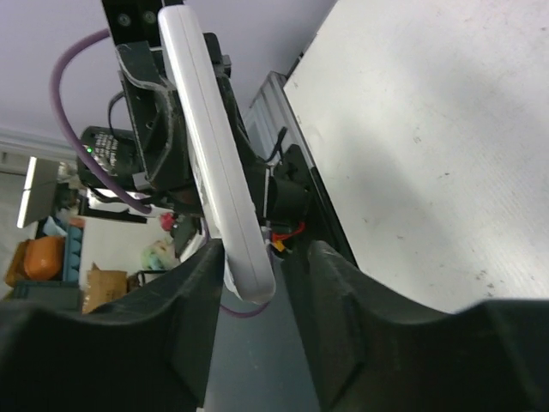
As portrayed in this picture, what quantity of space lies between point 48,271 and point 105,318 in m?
2.639

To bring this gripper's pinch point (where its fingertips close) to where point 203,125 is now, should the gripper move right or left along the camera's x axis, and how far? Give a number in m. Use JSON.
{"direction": "left", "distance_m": 0.024}

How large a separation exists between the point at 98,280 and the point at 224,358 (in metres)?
1.737

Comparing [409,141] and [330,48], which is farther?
[330,48]

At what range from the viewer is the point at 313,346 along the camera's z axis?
438mm

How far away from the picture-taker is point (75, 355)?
44 millimetres

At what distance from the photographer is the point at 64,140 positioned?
0.659m

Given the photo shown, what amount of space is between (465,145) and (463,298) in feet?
0.451

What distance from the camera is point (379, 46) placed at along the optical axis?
419mm

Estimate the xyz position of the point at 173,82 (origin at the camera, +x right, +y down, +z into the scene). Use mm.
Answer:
(-44, -54, 150)

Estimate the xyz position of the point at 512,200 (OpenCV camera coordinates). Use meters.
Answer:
(0.193, -0.003, 0.269)

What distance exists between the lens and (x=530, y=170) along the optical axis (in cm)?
26.2

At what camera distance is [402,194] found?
0.360m

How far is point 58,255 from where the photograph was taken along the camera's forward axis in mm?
2341

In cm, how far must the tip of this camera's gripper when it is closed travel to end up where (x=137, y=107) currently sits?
13.4

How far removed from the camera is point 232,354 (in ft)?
2.028

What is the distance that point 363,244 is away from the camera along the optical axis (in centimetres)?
39.6

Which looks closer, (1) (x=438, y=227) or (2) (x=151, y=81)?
(2) (x=151, y=81)

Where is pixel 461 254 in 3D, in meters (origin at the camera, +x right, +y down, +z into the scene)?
(0.168, 0.044, 0.297)

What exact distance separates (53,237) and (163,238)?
0.774m

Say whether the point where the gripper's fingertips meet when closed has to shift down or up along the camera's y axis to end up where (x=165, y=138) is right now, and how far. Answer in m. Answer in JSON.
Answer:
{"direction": "up", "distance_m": 0.057}

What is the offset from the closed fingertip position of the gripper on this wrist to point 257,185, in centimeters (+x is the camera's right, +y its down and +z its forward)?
(-1.5, -4.1, 24.9)

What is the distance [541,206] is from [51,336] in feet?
1.029

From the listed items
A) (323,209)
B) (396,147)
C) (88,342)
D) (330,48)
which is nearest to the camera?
(88,342)

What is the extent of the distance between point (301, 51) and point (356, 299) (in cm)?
62.8

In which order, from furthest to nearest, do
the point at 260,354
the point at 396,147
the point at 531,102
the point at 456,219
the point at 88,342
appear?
the point at 260,354
the point at 396,147
the point at 456,219
the point at 531,102
the point at 88,342

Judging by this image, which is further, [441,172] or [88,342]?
[441,172]
